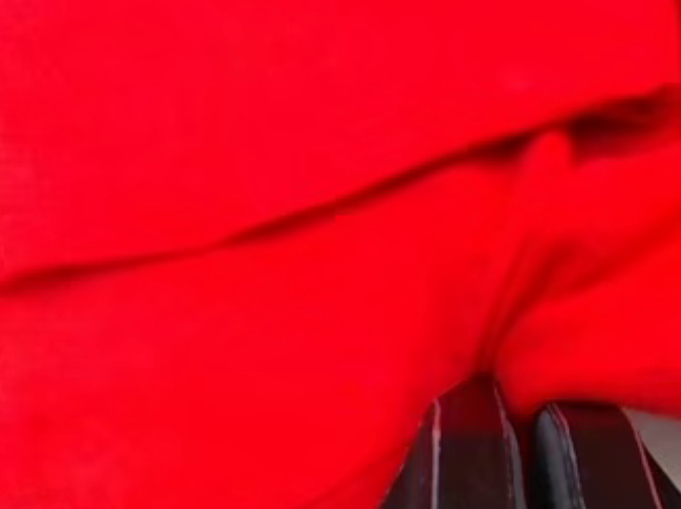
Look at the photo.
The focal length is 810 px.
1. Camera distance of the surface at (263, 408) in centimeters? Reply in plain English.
Roughly 10.5 centimeters from the viewpoint.
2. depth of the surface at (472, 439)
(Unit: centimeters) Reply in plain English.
Close to 7.1 centimeters.
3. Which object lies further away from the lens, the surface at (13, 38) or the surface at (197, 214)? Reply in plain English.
The surface at (13, 38), I'd say.
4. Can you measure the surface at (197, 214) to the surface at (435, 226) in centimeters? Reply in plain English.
Best guess: 3.5 centimeters.
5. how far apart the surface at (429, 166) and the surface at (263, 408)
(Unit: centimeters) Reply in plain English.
The distance is about 3.7 centimeters.
